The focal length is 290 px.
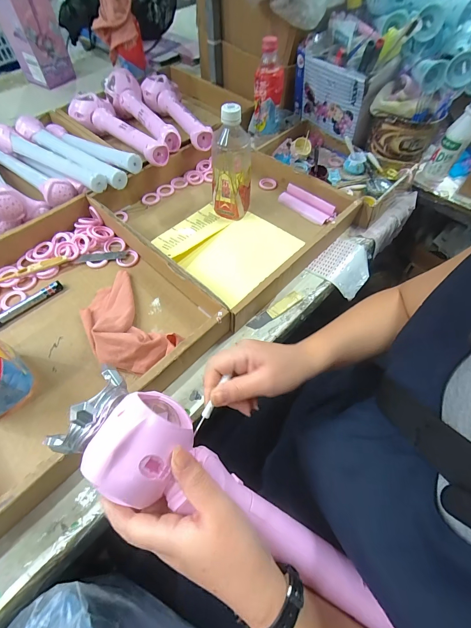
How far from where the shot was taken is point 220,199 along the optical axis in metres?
0.54

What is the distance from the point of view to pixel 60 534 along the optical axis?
31.4cm

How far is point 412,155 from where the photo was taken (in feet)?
2.02

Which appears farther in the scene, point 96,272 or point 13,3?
point 13,3

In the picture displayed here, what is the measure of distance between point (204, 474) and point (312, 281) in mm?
357

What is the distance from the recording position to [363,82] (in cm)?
55.7

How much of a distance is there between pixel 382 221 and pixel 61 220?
60.8cm

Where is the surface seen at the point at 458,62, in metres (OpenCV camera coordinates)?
(0.383, -0.433, 0.487)

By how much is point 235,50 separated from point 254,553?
3.023 ft

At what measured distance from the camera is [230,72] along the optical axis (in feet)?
2.57

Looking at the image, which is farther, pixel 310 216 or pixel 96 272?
pixel 310 216

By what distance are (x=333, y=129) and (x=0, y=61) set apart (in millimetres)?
1928

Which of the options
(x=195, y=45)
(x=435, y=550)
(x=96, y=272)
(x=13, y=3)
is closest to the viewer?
(x=435, y=550)

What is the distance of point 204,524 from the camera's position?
21.5 cm

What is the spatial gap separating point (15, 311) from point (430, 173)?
33.35 inches

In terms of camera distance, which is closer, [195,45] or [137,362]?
[137,362]

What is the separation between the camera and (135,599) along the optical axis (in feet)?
1.02

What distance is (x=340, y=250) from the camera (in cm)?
53.5

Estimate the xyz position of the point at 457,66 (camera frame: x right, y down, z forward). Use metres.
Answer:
(0.383, -0.429, 0.491)

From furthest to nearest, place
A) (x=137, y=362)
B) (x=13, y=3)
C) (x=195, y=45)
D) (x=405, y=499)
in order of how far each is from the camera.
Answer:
1. (x=195, y=45)
2. (x=13, y=3)
3. (x=137, y=362)
4. (x=405, y=499)

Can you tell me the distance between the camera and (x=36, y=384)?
395 mm

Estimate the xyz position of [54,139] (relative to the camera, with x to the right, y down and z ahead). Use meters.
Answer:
(-0.377, -0.363, 0.589)

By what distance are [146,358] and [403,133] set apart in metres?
0.66
